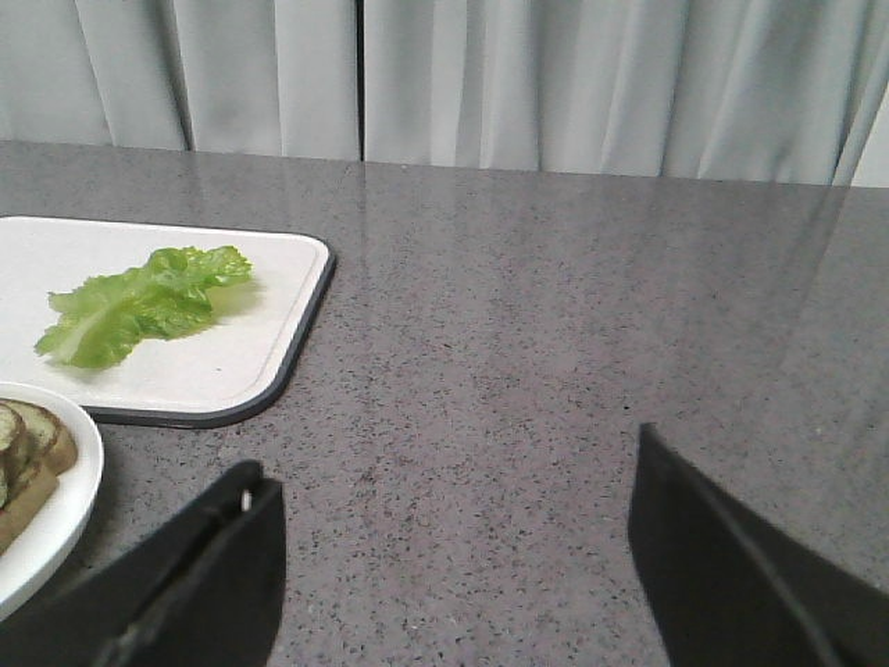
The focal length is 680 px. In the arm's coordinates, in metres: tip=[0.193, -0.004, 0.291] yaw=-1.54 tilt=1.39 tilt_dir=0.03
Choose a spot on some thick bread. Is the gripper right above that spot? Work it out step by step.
Thick bread: at (53, 443)
Where the gripper would land: below the image
Gap right in the image ≈ -0.201 m
Gap up in the image ≈ 0.184 m
Image right, in the arm's axes = (cos(yaw), sin(yaw)) = (cos(-1.54), sin(-1.54)) = (0.031, -1.000)
Image up, in the arm's axes = (-sin(yaw), cos(yaw)) = (1.000, 0.031)
Move = gap right * image right + gap up * image up = -0.201 * (0.031, -1.000) + 0.184 * (1.000, 0.031) = (0.178, 0.207) m
New position = tip + move = (0.193, -0.004) + (0.178, 0.207) = (0.371, 0.203) m
Distance to move = sqrt(0.178^2 + 0.207^2) = 0.273 m
Lined up (within 0.02 m)? 0.273 >= 0.02, so no
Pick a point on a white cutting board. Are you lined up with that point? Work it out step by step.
White cutting board: at (217, 375)
Where the gripper would land: below the image
Gap right in the image ≈ -0.144 m
Gap up in the image ≈ 0.264 m
Image right, in the arm's axes = (cos(yaw), sin(yaw)) = (cos(-1.54), sin(-1.54)) = (0.031, -1.000)
Image up, in the arm's axes = (-sin(yaw), cos(yaw)) = (1.000, 0.031)
Move = gap right * image right + gap up * image up = -0.144 * (0.031, -1.000) + 0.264 * (1.000, 0.031) = (0.260, 0.152) m
New position = tip + move = (0.193, -0.004) + (0.260, 0.152) = (0.453, 0.148) m
Distance to move = sqrt(0.260^2 + 0.152^2) = 0.301 m
Lined up (within 0.02 m)? 0.301 >= 0.02, so no
